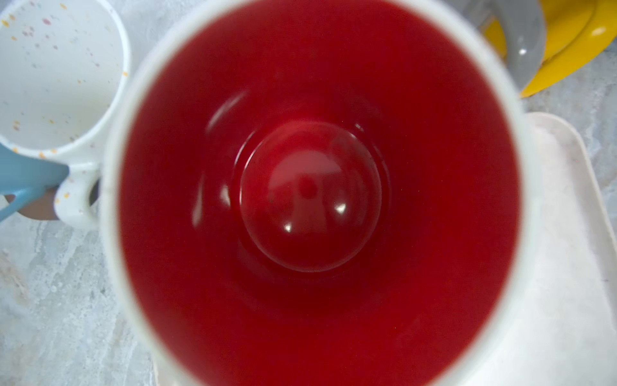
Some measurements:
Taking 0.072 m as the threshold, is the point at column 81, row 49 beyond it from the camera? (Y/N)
Y
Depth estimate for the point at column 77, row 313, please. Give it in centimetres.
About 20.7 cm from the camera.
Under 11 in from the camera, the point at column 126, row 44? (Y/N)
Y
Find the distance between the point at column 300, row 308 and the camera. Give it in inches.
Estimated at 3.3 in.
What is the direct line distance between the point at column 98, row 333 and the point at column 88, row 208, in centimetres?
Straight line: 16.2 cm.
